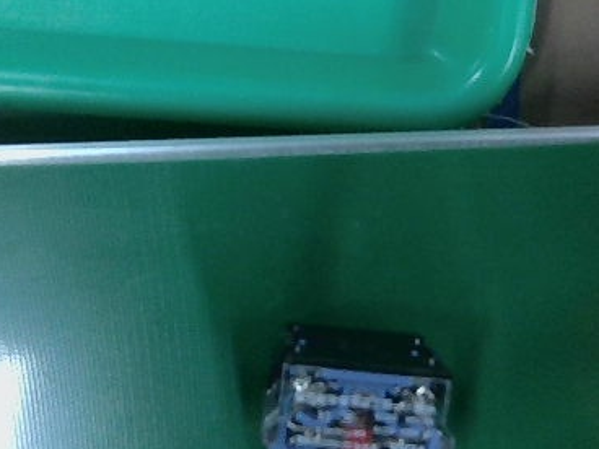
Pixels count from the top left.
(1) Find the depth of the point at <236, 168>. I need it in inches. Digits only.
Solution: 6.3
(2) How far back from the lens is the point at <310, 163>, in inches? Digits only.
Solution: 6.3
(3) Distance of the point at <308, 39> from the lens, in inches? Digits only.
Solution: 8.6
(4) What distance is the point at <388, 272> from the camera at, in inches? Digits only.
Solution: 6.4
